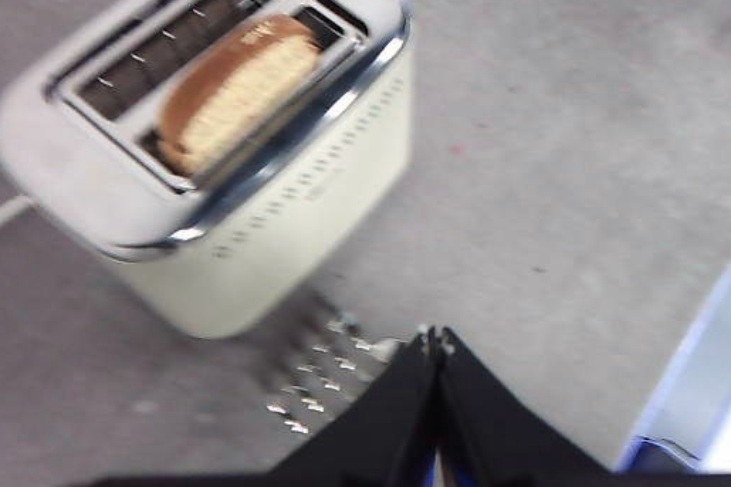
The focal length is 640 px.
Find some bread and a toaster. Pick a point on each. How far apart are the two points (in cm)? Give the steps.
Bread: pixel (250, 73), depth ~ 34.3 cm
Toaster: pixel (213, 246), depth ~ 37.1 cm
Gap across the image ~ 9.8 cm
Depth gap = 37.1 - 34.3 = 2.8 cm
Straight-line distance = sqrt(gap across the image**2 + depth gap**2) = sqrt(9.8**2 + 2.8**2) = 10.2 cm
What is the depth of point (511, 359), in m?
0.509
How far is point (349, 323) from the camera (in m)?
0.515
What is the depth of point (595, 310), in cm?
53.0
